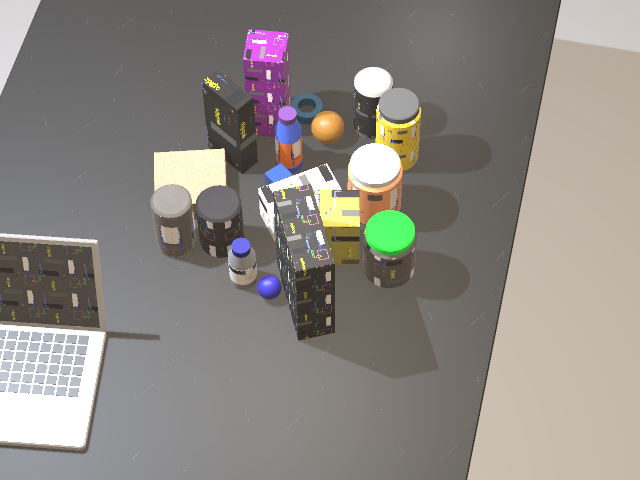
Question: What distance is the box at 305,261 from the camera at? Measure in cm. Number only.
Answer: 254

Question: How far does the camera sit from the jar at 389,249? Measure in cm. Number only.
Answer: 266

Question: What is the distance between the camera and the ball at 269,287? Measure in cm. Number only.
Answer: 271

